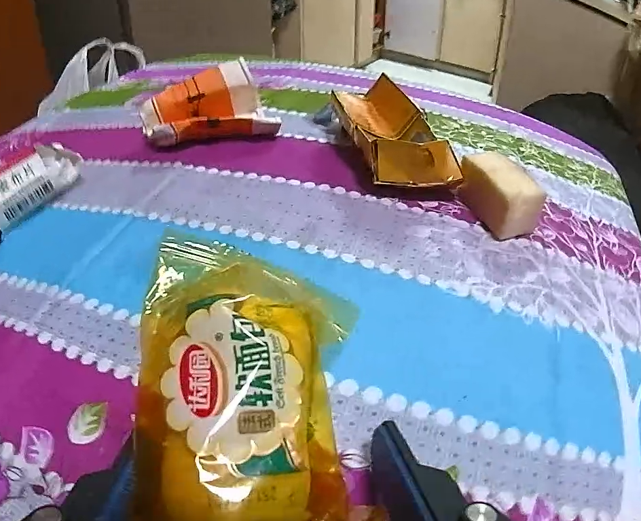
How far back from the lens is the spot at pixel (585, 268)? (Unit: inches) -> ~8 in.
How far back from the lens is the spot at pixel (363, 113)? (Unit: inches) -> ~10 in.
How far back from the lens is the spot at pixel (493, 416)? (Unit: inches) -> ~5 in.
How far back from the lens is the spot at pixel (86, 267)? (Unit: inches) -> ~7 in.
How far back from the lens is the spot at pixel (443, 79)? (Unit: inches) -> ~102 in.
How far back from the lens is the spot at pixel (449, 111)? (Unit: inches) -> ~15 in.
